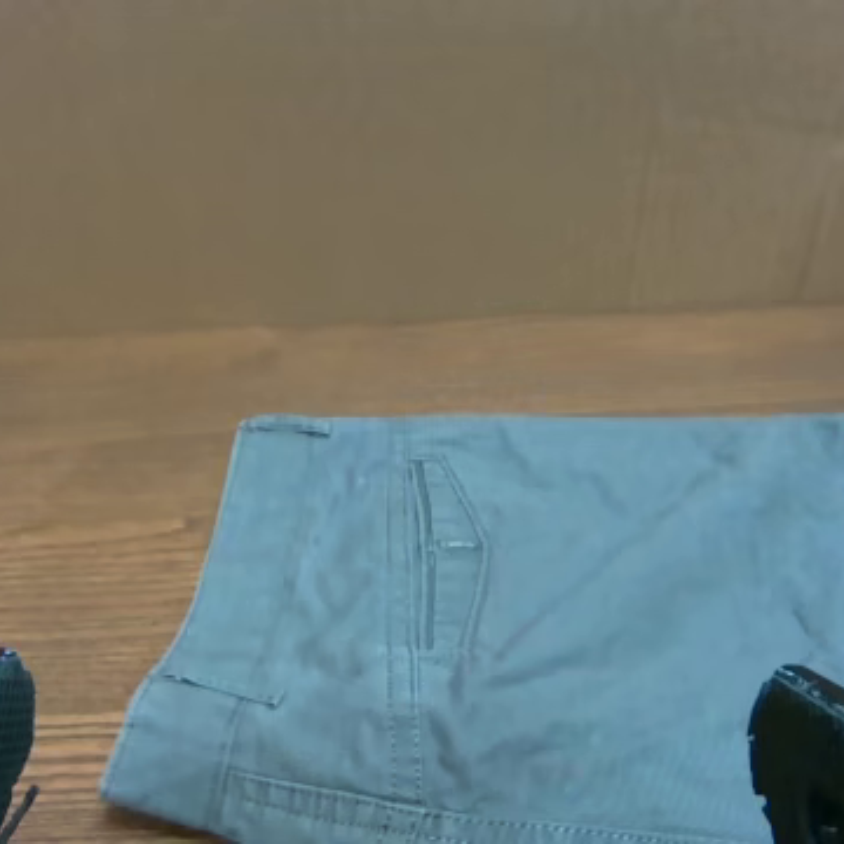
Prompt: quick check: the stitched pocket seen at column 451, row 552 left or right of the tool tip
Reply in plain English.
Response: Right.

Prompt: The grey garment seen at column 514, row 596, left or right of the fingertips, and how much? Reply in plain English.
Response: Roughly 47 mm right.

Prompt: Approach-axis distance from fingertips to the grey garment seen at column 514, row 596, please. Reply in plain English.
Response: About 176 mm.

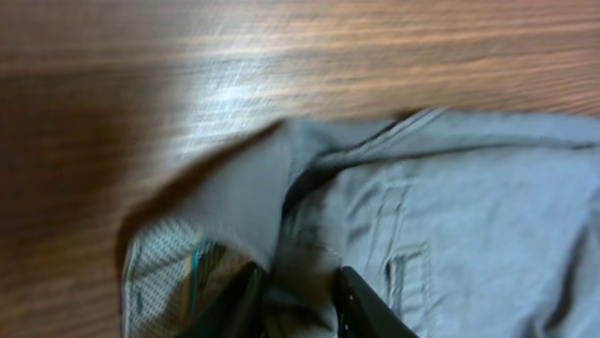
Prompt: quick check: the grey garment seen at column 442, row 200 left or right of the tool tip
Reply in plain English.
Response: Right.

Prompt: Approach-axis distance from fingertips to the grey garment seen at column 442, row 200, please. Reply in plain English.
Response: About 49 mm.

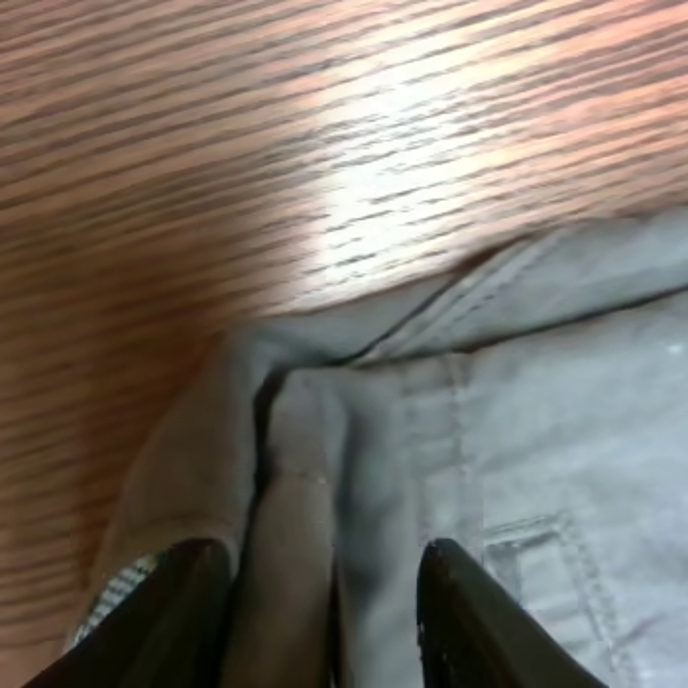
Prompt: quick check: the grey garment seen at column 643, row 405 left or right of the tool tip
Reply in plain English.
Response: Right.

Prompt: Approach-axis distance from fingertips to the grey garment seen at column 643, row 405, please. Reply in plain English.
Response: About 54 mm.

